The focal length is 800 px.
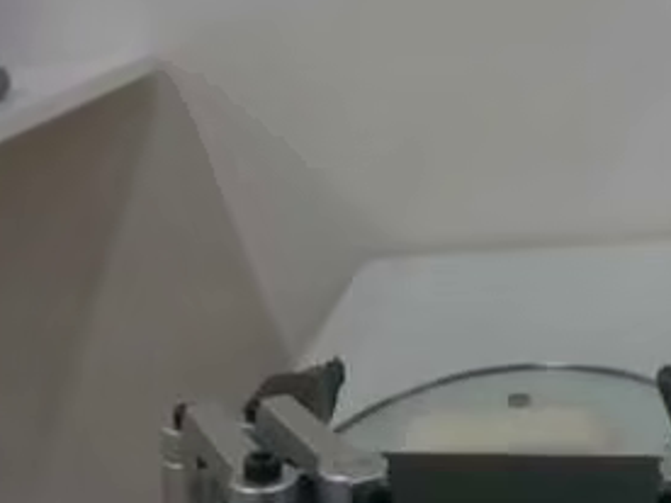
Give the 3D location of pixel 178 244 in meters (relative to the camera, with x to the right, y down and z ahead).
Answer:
(-0.147, -0.008, 0.808)

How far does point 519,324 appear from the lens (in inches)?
22.04

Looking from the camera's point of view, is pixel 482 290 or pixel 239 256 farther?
pixel 239 256

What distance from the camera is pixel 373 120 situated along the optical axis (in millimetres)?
683

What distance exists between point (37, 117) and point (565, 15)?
0.393 metres

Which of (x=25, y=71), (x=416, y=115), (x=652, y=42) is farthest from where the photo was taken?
(x=25, y=71)

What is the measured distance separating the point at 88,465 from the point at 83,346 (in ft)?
0.520

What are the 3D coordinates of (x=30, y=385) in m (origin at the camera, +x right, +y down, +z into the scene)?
(-0.327, 0.144, 0.955)

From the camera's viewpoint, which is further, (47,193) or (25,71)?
(47,193)

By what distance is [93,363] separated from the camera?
2.981 feet

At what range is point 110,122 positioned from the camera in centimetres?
77.8

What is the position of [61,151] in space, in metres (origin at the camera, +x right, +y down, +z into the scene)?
(-0.256, -0.097, 0.811)

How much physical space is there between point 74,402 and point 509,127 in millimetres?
580

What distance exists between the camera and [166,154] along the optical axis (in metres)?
0.771

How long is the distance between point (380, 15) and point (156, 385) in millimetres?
466

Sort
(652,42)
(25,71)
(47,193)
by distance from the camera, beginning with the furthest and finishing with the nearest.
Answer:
(47,193)
(25,71)
(652,42)

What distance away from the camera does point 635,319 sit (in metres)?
0.525

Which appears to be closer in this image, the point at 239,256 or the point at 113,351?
the point at 239,256

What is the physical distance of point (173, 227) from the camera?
802 mm

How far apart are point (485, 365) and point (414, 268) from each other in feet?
0.578

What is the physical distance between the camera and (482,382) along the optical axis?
50.3 centimetres

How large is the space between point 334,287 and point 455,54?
0.821 ft

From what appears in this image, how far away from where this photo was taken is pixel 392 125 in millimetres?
679
